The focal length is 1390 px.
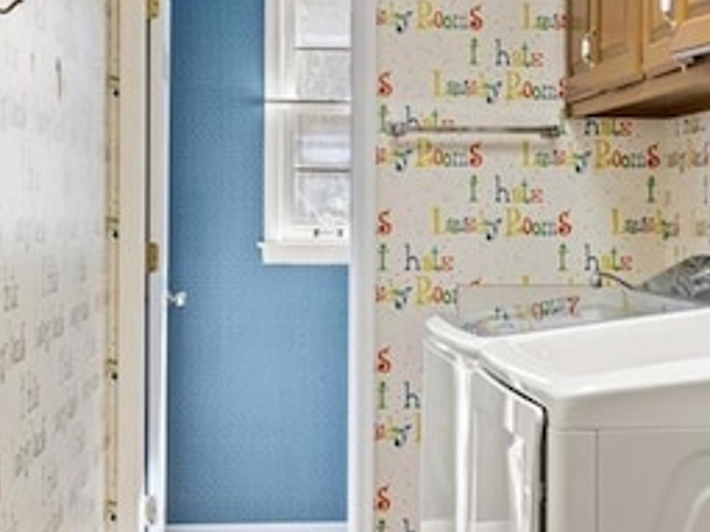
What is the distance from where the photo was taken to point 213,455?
16.2 feet

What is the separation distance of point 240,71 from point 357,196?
3.64ft

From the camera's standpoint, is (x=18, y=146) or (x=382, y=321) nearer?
(x=18, y=146)

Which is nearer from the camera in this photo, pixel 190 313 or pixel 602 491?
pixel 602 491

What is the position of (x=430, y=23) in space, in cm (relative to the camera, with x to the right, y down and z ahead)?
(21, -69, 394)

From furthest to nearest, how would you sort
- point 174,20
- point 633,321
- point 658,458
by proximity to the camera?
point 174,20 → point 633,321 → point 658,458

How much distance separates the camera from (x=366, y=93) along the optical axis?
3927mm

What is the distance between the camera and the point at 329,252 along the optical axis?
16.0 ft

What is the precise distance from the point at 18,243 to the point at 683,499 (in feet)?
4.02

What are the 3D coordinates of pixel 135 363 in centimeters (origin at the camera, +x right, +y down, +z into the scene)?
(-61, 27, 394)

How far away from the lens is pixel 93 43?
3.55 metres

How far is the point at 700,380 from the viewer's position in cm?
170

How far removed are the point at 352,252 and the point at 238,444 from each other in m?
1.25

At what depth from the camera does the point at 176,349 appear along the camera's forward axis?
193 inches

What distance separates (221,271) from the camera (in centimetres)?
490

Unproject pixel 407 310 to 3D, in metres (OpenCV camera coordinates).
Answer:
(0.15, 0.13, 3.96)

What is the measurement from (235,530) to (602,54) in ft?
7.54

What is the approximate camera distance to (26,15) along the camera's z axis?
2459mm

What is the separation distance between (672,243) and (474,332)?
4.71ft

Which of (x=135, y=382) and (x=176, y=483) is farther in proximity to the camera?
(x=176, y=483)

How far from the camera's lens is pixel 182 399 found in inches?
194

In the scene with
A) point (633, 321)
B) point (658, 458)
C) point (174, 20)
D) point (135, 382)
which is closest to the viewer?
point (658, 458)

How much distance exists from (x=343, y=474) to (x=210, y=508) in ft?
1.58
